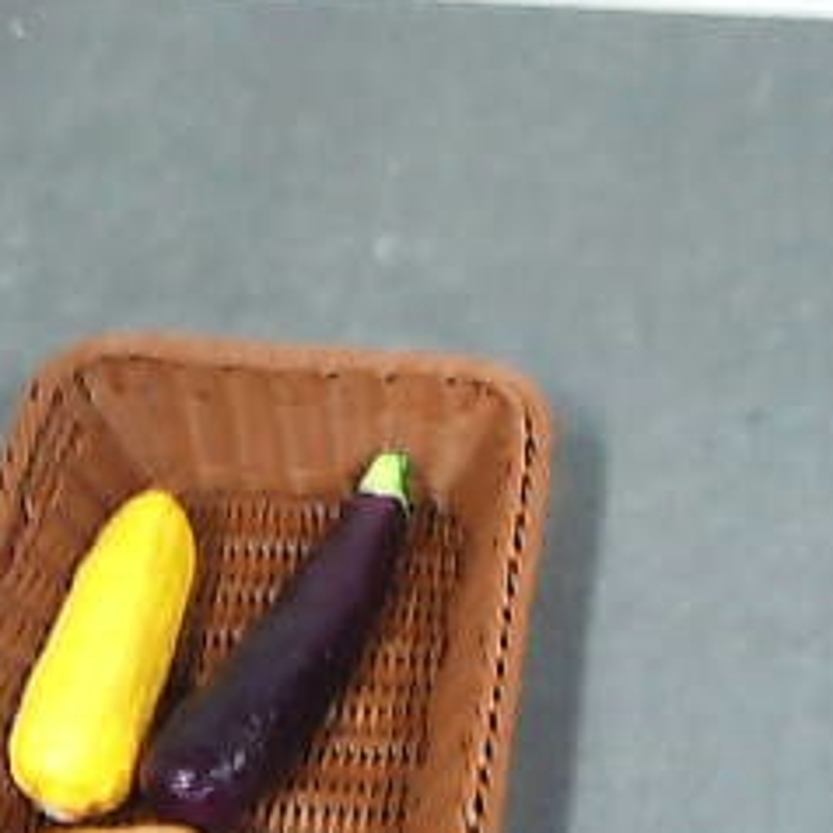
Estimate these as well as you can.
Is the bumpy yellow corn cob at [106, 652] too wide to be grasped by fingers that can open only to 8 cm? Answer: No.
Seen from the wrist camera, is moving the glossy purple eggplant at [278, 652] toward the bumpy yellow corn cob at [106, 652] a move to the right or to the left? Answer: Left.
